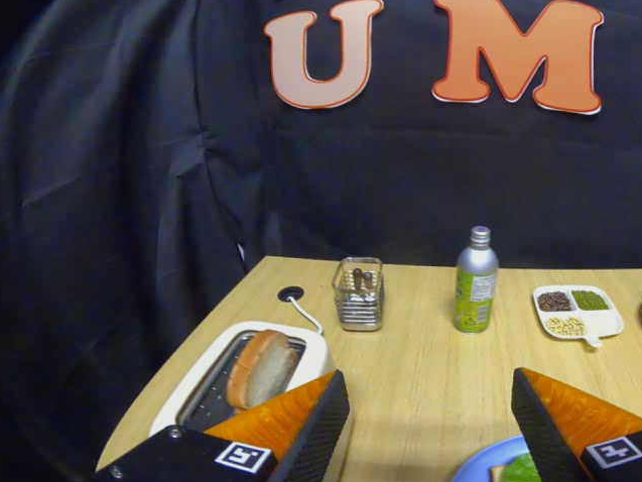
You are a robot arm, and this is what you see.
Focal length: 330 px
Q1. How far does the camera sit from the green-labelled bottle located at (477, 280)? No need to be exact. Tell me briefly.
A1. I'd say 421 millimetres.

Q2. Measured from the camera, is the white divided tray located at (580, 315) farther than the white toaster located at (310, 347)?
A2. Yes.

Q3. Depth-wise, how much farther is pixel (207, 299) than pixel (631, 351)? No need to be exact. Tell me briefly.
A3. Pixel (207, 299) is farther by 644 millimetres.

Q4. Checking: how far is pixel (596, 99) from my camera right now? No need to be exact. Tell me briefly.
A4. Somewhere near 428 millimetres.

